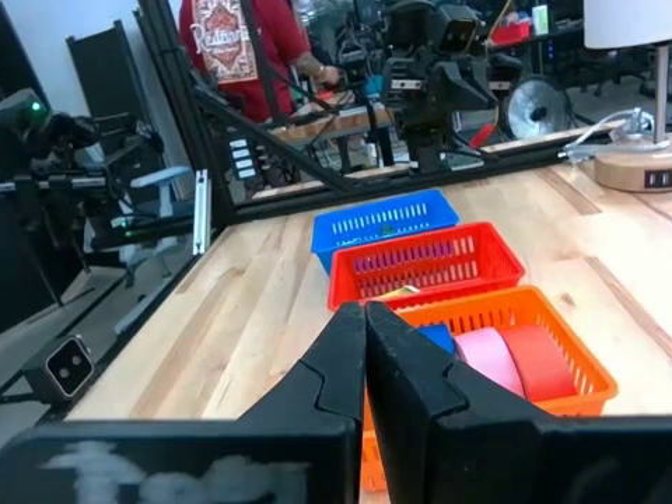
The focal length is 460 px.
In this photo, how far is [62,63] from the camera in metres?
3.15

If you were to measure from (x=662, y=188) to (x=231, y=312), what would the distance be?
51.8 cm

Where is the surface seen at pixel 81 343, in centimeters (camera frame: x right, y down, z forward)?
(-24.6, 8.9, 43.5)

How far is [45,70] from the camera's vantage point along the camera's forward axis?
303.1 centimetres

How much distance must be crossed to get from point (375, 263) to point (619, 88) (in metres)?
4.16

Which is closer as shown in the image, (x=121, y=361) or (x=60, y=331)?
(x=121, y=361)

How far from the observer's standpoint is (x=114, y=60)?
333.9cm

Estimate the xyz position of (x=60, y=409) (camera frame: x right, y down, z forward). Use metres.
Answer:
(-0.251, 0.144, 0.409)

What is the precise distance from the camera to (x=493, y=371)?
0.25m

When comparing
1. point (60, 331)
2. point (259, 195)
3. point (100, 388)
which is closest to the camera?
point (100, 388)

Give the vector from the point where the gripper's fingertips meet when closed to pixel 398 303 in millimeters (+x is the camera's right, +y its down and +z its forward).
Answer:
(38, 20, 235)

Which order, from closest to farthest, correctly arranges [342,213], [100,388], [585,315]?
[585,315], [100,388], [342,213]

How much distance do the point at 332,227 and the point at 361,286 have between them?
99 millimetres

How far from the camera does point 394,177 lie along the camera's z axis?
2.563 feet

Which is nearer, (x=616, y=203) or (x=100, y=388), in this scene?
(x=100, y=388)

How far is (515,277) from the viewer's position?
0.34 m

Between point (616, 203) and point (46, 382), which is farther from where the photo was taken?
point (616, 203)

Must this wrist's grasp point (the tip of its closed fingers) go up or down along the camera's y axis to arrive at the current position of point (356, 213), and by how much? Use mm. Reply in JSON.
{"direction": "up", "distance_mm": 63}

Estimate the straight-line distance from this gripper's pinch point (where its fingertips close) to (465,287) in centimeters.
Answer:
24.7

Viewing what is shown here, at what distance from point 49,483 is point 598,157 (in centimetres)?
68.1

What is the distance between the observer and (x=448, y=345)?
271 mm

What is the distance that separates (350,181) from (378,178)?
0.05 meters

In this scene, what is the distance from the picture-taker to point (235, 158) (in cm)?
80.5

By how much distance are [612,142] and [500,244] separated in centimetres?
38.3

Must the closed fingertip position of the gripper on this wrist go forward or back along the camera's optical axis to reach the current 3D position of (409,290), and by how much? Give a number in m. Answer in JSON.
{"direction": "forward", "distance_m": 0.304}

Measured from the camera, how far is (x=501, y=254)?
15.12 inches

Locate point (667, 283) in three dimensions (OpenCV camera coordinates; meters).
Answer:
(0.277, 0.026, 0.382)
